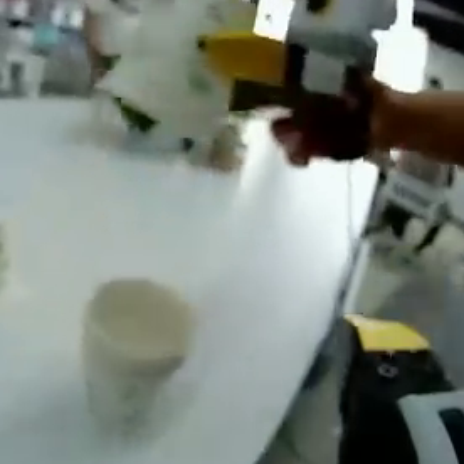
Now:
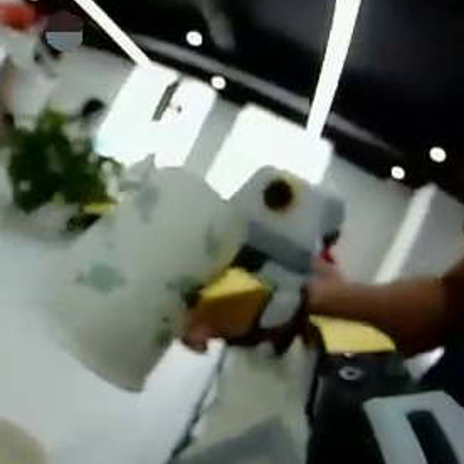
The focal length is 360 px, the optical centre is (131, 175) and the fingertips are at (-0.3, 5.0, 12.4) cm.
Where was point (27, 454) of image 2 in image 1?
[172, 307]
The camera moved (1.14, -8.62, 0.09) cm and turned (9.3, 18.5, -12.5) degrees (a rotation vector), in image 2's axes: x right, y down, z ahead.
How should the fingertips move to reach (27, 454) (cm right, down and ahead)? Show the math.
Same point in image 1: (172, 307)
Lens distortion: too large to triangulate
Depth ≈ 20.1 cm
Right of the camera ≈ -7.8 cm
Down from the camera ≈ 21.0 cm
Offset = (right, down, depth) − fingertips = (-7.8, 21.0, 20.1) − (-0.3, 5.0, 12.4) = (-7.5, 16.0, 7.7) cm
Would the fingertips close on that exact spot? no
